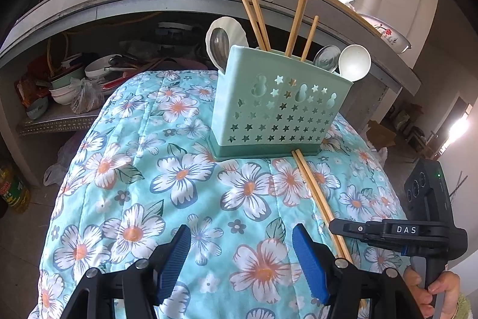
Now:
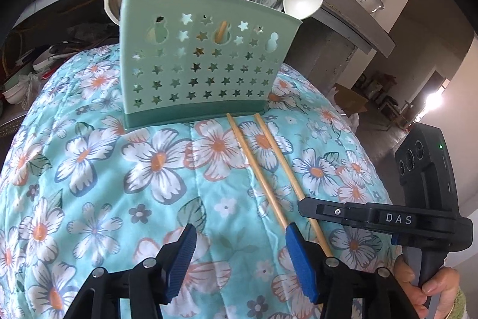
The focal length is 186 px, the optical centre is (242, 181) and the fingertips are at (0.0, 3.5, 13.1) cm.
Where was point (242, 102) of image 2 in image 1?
[304, 145]
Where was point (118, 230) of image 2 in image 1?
[220, 238]
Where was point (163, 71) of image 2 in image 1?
[256, 117]
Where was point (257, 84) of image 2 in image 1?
[316, 131]
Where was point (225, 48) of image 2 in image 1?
[301, 104]
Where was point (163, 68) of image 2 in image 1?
[256, 115]
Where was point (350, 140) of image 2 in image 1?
[381, 178]
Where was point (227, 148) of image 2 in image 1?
[296, 182]
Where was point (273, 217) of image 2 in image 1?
[327, 235]
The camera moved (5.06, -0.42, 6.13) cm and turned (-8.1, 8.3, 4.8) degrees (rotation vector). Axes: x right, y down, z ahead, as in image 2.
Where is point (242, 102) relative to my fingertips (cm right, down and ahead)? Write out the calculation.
Same point in image 1: (304, 145)
Lens distortion: too large to triangulate
Depth by eye: about 21.8 cm
Right of the camera: about 0.0 cm
Down from the camera: about -9.8 cm
Offset = (right, down, depth) - fingertips = (0.0, -9.8, 21.8) - (0.0, 3.5, 13.1) = (0.0, -13.3, 8.7) cm
Would the fingertips close on that exact spot? no
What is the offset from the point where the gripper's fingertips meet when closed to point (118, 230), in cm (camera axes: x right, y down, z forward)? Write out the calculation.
Same point in image 1: (220, 238)
Lens distortion: too large to triangulate
Depth by eye: about 11.4 cm
Right of the camera: about -9.3 cm
Down from the camera: about 3.7 cm
Offset = (right, down, depth) - fingertips = (-9.3, 3.7, 11.4) - (0.0, 3.5, 13.1) = (-9.3, 0.2, -1.7) cm
Would the fingertips close on that exact spot? no
